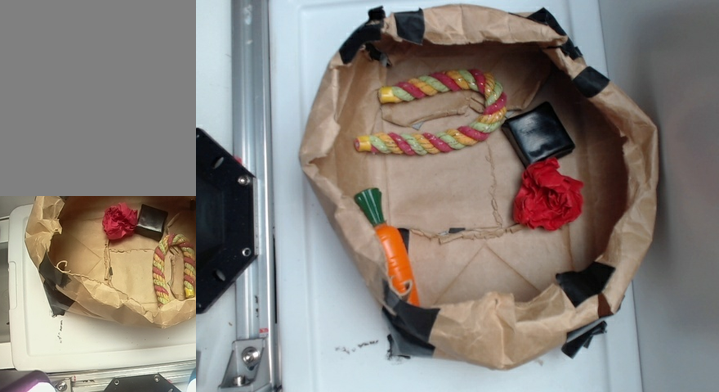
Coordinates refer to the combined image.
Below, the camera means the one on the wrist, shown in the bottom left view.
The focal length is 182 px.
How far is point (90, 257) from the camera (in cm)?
30.4
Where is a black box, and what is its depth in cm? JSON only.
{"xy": [152, 222], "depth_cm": 28.6}
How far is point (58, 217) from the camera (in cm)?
22.4
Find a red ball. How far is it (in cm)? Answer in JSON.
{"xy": [119, 222], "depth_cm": 27.9}
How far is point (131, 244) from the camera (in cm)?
30.6
